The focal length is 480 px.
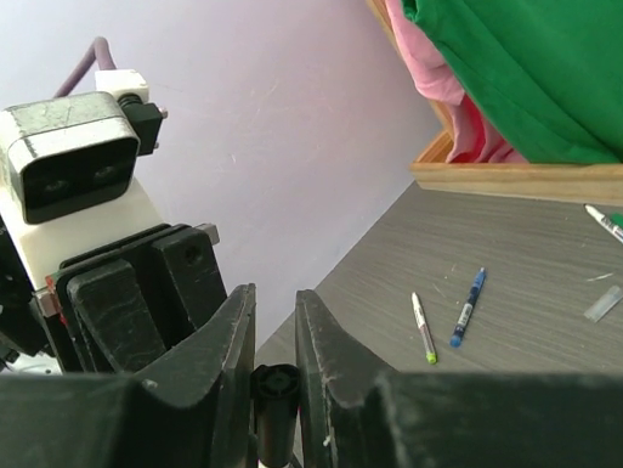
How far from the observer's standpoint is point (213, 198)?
2.656 ft

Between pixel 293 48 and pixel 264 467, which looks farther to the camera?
pixel 293 48

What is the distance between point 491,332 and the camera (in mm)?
546

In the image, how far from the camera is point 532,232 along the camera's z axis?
2.038ft

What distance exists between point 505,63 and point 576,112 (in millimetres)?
102

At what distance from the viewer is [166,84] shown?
0.745 m

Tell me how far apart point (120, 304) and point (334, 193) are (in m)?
0.754

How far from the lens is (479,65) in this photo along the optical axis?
50.1 cm

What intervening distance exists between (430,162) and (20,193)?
0.766 metres

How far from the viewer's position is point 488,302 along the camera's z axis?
582 mm

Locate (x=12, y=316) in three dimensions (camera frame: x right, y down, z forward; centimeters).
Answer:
(-17.4, 4.8, 26.6)

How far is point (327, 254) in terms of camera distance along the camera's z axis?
0.918m

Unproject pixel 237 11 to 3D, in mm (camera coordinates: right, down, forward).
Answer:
(-121, -363, 775)

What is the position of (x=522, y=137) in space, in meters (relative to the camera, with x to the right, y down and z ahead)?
(0.247, -0.113, 0.574)

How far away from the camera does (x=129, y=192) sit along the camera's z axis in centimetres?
19.5

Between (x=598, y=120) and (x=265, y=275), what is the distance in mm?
556

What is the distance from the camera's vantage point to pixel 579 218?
1.934 feet

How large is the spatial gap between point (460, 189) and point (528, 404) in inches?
30.98

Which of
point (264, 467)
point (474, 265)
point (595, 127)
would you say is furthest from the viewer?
point (474, 265)

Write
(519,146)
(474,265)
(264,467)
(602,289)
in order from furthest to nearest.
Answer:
(474,265), (519,146), (602,289), (264,467)

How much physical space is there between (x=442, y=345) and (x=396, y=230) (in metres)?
0.285

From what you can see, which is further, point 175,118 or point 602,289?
point 175,118

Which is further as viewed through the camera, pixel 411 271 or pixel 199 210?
pixel 199 210
